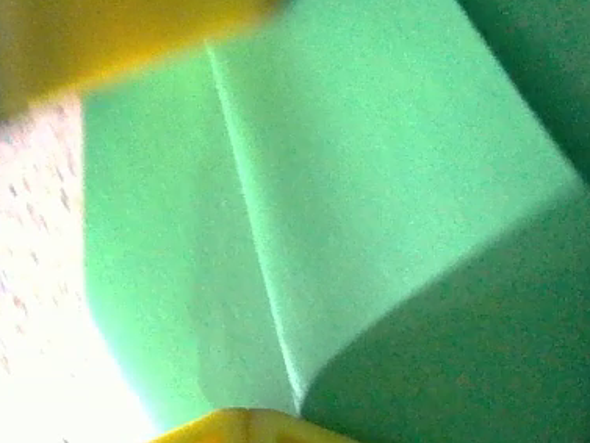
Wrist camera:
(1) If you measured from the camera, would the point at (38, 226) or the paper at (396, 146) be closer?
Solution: Going with the paper at (396, 146).
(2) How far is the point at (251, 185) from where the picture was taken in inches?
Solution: About 3.5 inches from the camera.
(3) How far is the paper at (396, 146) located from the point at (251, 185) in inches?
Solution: That's roughly 1.0 inches.
